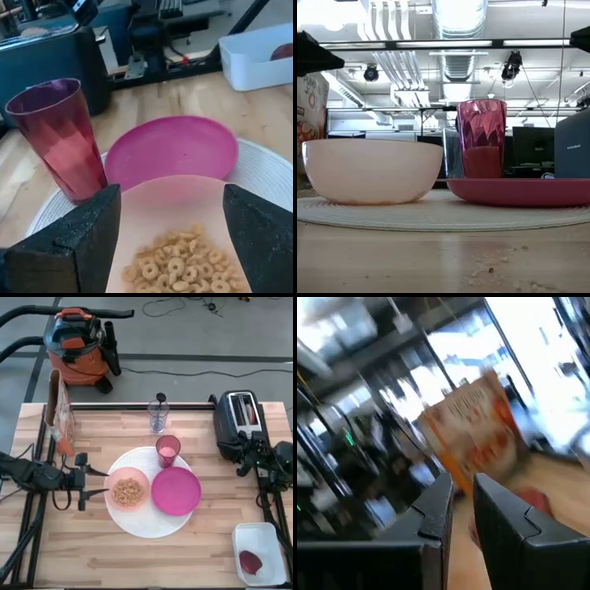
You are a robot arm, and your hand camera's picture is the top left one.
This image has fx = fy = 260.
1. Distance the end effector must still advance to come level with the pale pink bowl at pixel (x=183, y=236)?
13.2 centimeters
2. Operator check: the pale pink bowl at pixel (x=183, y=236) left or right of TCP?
Right
